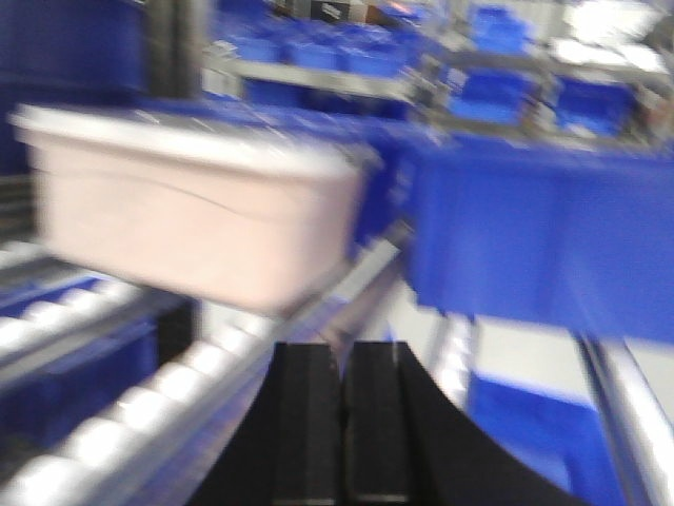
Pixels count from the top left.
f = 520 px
[request] Actual length of the white bin at x=237, y=220, please. (Unit: cm) Number only.
[reply] 30.2
[request] Depth reading at the blue plastic bin at x=543, y=234? (Unit: cm) Number only.
[reply] 46.4
[request] How far apart are the white bin at x=237, y=220 and the blue plastic bin at x=543, y=234 in real space, point to point? (Unit: cm) Number only.
[reply] 26.7
